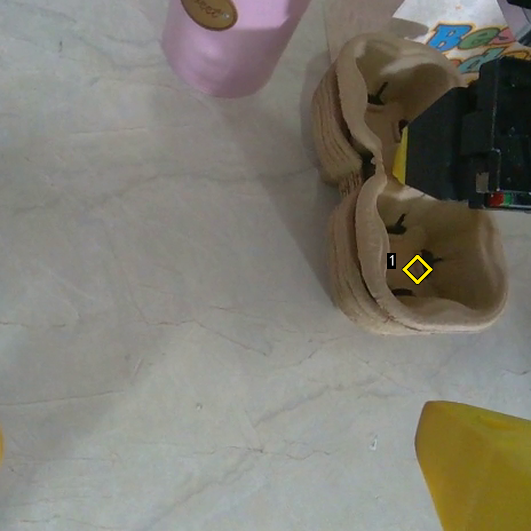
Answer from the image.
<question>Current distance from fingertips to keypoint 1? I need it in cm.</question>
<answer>28.1</answer>
